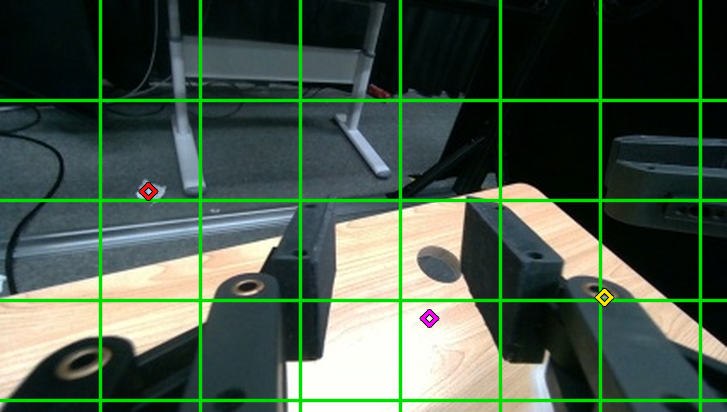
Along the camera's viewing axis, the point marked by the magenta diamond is 33.9 centimeters out.
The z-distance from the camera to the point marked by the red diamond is 120.1 centimeters.
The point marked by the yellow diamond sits 6.3 centimeters from the camera.
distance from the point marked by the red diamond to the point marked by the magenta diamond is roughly 115.8 centimeters
